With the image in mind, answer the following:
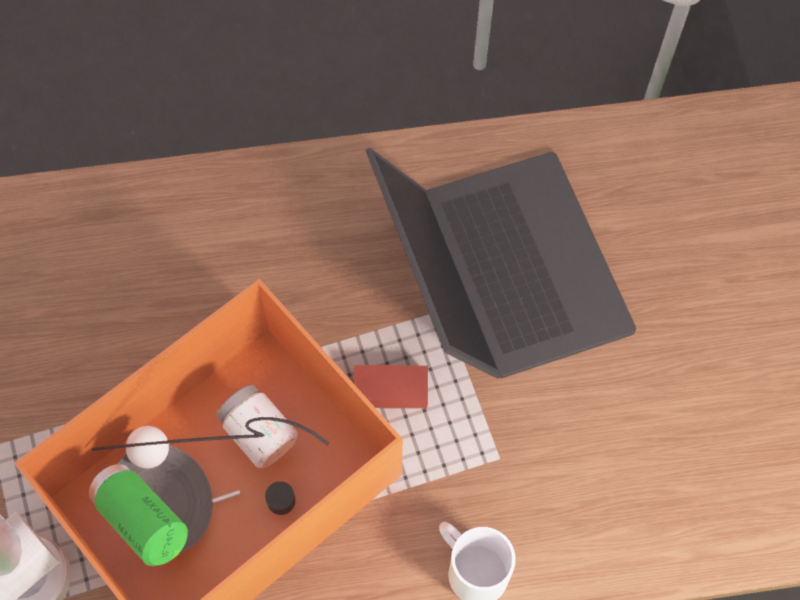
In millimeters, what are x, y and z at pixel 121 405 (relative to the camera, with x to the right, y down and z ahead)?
(-375, 142, 1750)

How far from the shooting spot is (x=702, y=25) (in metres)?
2.688

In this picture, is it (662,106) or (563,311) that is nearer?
(563,311)

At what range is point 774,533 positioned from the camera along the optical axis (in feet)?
5.929

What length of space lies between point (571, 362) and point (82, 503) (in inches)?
28.66

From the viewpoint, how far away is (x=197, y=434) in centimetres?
185.6

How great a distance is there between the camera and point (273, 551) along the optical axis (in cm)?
164.7

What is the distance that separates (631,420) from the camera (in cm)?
187.2

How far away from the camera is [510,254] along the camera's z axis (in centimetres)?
196.3

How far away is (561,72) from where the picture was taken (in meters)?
2.861

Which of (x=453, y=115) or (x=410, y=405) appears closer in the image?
(x=410, y=405)

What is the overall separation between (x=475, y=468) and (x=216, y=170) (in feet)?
2.042

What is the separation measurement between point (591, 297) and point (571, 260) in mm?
67

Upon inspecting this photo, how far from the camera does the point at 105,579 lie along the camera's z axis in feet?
5.267

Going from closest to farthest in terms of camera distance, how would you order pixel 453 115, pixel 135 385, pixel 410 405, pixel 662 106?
pixel 135 385 → pixel 410 405 → pixel 662 106 → pixel 453 115

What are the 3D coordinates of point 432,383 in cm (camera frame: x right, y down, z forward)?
(4.7, 12.2, 189.2)

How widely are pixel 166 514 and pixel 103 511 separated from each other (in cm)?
9.1

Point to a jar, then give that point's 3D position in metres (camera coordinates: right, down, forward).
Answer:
(138, 515), at (-0.327, 0.269, 1.623)
